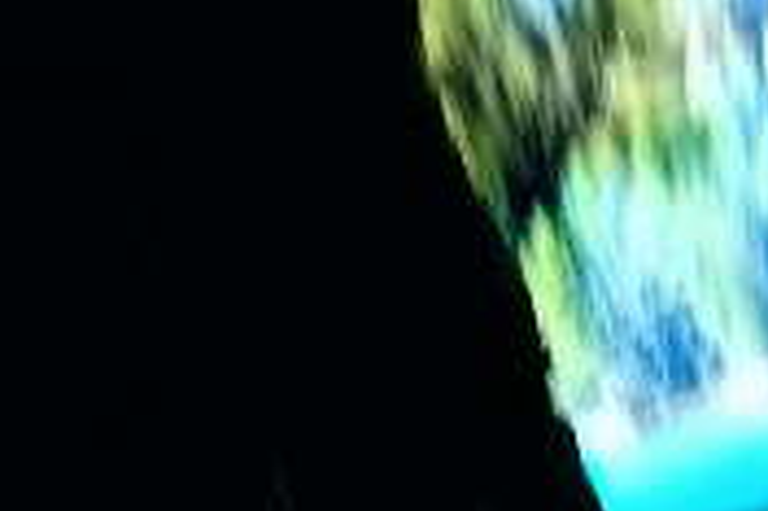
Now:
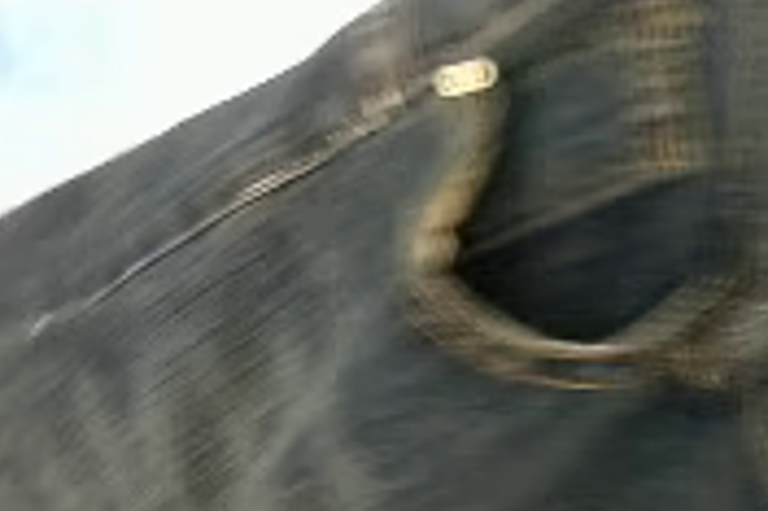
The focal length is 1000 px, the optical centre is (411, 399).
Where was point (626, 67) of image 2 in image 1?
out of view
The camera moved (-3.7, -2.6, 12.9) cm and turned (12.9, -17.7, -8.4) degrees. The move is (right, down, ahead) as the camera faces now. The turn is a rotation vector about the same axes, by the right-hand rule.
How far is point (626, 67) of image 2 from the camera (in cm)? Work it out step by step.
Match in image 1: out of view, so can't triangulate
Estimated depth ~ 24.8 cm
